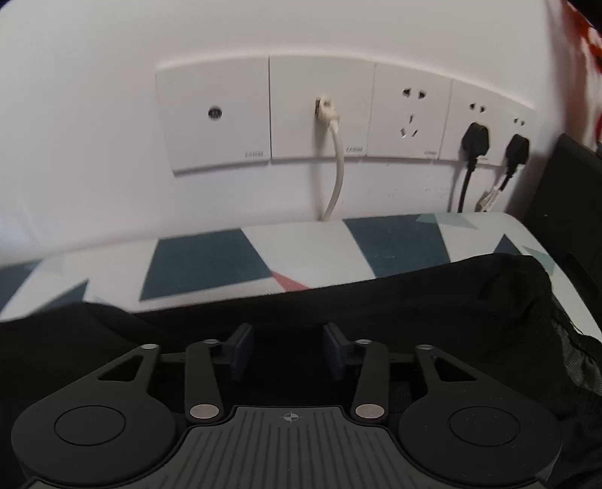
**Question:** Distance of the spot at pixel (128, 384) from camera < 2.9 centimeters? (yes/no)
**Answer:** no

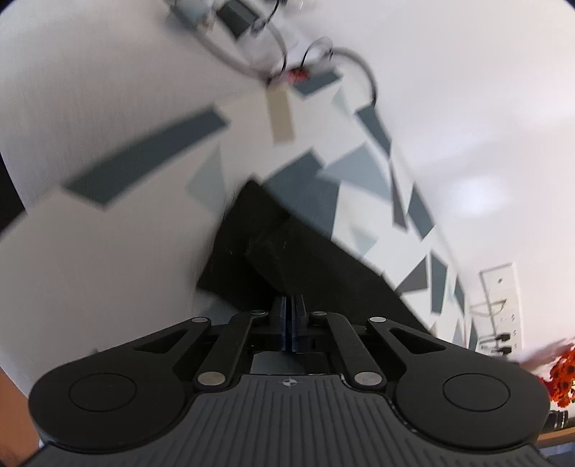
**Question:** Distance of the spot at pixel (196, 225) from camera < 40 centimeters? (yes/no)
**Answer:** yes

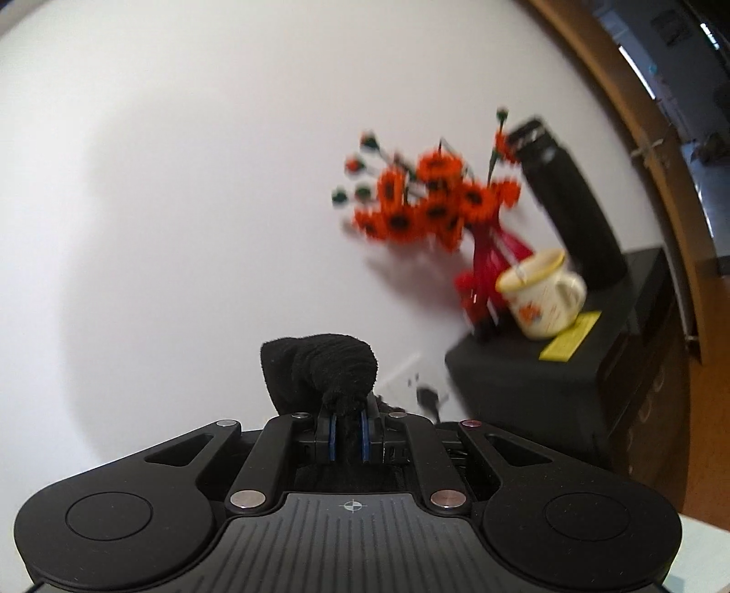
**Question:** Distance of the spot at pixel (276, 262) from camera < 40 centimeters? (yes/no)
**Answer:** no

